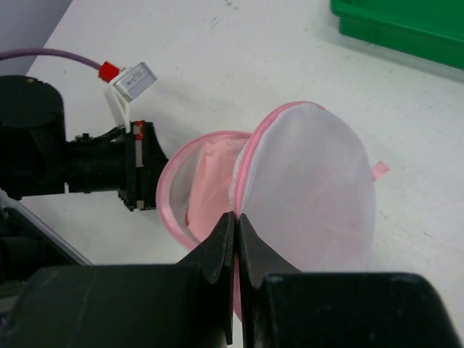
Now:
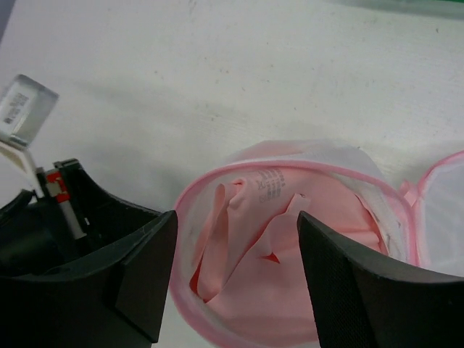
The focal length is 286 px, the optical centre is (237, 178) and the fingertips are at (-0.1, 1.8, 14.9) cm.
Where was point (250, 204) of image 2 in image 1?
[219, 154]
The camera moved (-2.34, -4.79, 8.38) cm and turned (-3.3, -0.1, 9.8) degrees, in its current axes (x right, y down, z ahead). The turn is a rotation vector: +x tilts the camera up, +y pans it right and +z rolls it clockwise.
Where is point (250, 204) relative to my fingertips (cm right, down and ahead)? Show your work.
Match in image 1: (219, 154)
Lens distortion: small
Corrected for the turn = (219, 154) rotated by (3.3, 0.1, -9.8) degrees = (214, 141)
Parallax in y = 141 - 204 = -63 px
Pixels from centre = 141 - 178 = -37 px
Depth = (focal length * move down - pixels from centre * move ahead) / parallax = (286 * (-4.79) - (-37) * 8.38) / (-63) = (-1369.94 - (-310.06)) / (-63) = -1059.88 / (-63) = 16.8 cm
Right of the camera = (x - centre x) * depth / focal length = (250 - 237) * 16.8 / 286 = 0.8 cm
Down from the camera = (y - centre y) * depth / focal length = (204 - 178) * 16.8 / 286 = 1.5 cm
Offset = (right, down, depth) - fingertips = (0.8, 1.5, 16.8) - (-0.1, 1.8, 14.9) = (0.9, -0.3, 1.9) cm
Between the fingers? maybe
